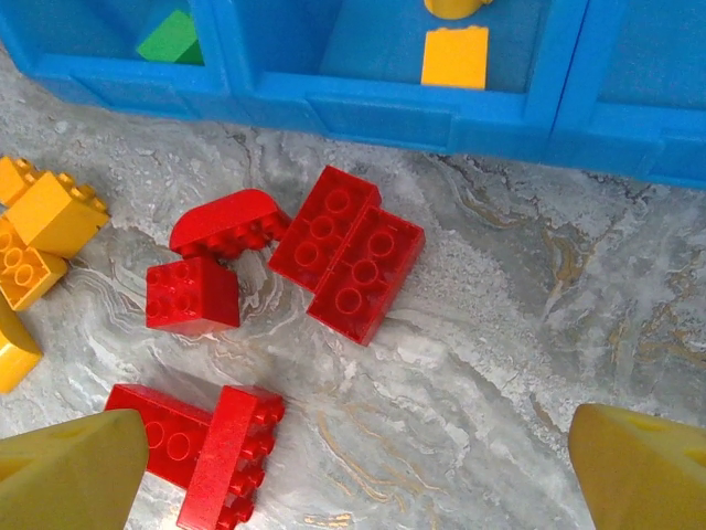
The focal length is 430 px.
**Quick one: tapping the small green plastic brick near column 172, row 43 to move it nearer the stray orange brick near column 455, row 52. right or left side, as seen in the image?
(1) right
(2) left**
(2) left

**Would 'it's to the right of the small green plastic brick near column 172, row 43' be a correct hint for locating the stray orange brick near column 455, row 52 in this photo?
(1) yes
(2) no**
(1) yes

